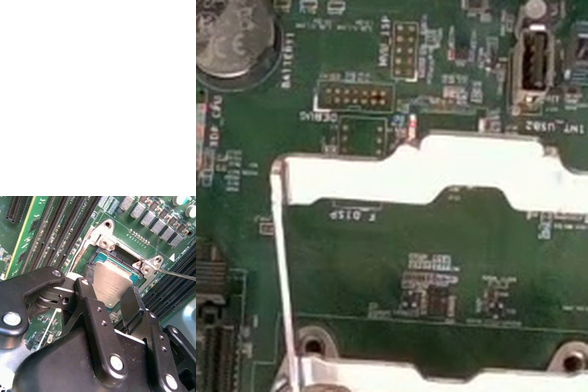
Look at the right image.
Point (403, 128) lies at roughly 17.4 centimeters from the camera.
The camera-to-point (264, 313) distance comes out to 16.7 centimeters.
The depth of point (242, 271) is 16.9 centimeters.
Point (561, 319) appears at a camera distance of 16.7 centimeters.
